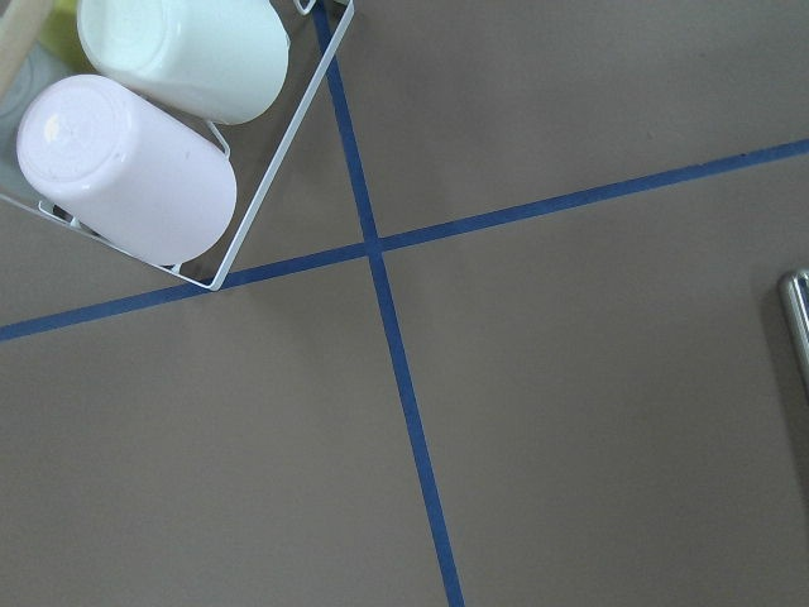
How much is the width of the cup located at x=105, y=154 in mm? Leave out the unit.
63
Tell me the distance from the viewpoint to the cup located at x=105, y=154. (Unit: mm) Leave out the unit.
248
